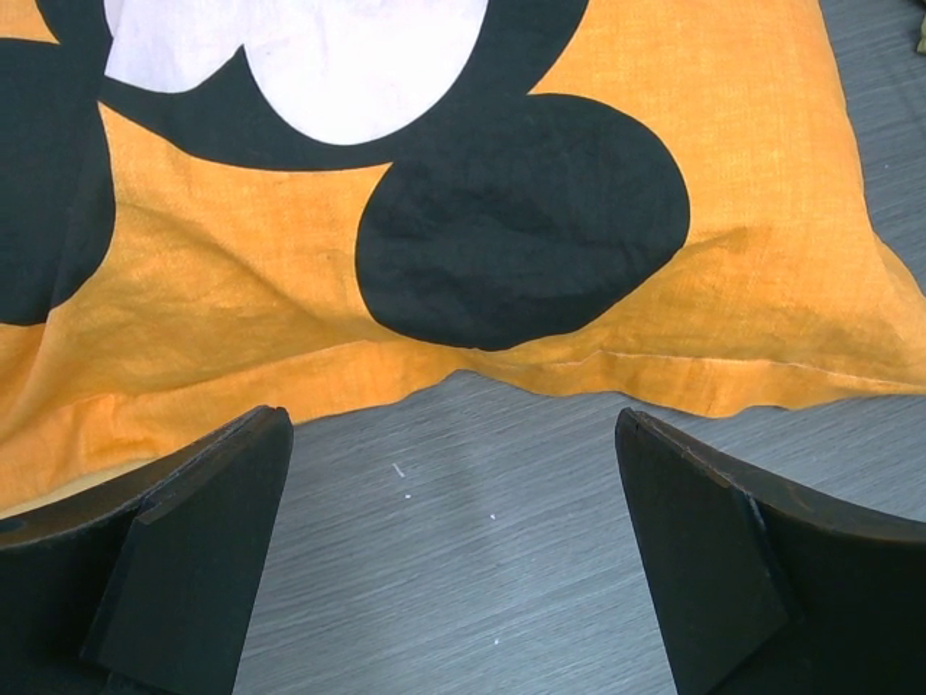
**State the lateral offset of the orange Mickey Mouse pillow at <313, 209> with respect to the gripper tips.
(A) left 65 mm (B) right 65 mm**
A

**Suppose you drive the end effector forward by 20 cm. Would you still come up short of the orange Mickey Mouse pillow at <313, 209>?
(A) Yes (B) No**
B

